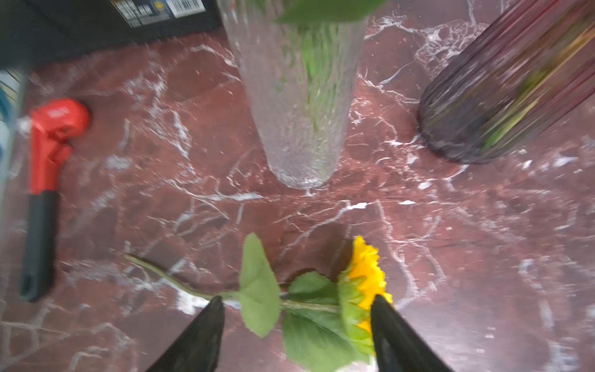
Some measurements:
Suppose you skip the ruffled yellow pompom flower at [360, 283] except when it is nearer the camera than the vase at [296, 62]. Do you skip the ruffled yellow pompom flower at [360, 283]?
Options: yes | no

yes

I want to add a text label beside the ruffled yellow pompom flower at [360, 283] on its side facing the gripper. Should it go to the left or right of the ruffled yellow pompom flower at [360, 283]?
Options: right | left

left

